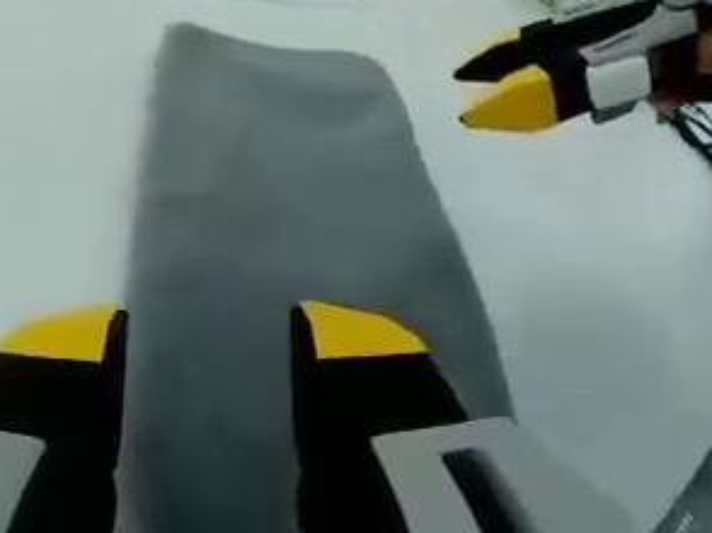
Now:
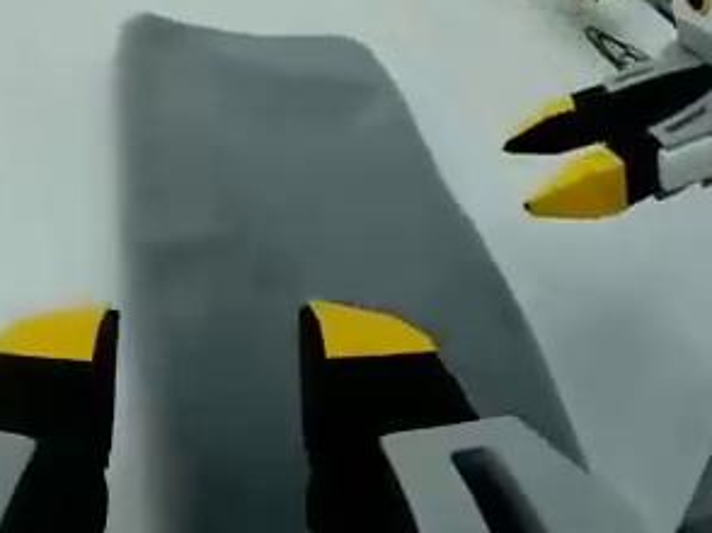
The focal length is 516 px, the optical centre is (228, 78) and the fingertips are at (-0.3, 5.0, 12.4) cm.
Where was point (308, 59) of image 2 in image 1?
[321, 70]
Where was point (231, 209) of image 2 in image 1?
[239, 208]
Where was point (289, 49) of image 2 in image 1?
[305, 61]
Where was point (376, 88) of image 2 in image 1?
[379, 97]
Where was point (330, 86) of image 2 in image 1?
[336, 94]
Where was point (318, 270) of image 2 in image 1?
[309, 270]
